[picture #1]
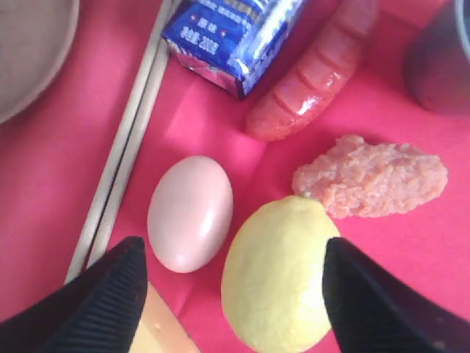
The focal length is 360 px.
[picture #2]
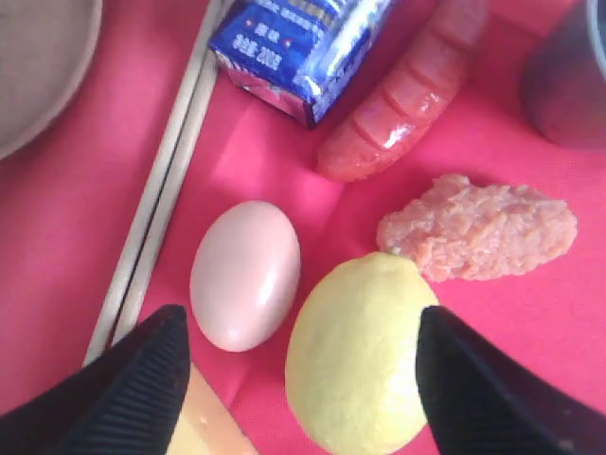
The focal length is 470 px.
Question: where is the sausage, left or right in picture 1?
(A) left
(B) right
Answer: B

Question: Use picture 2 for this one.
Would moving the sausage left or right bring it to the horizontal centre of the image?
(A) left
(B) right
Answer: A

